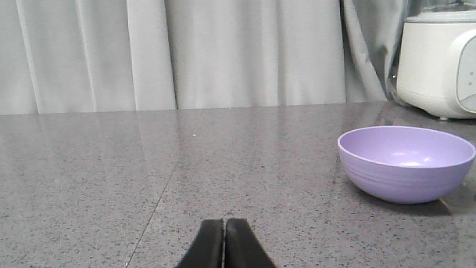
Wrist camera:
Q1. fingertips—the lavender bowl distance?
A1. 11.7 inches.

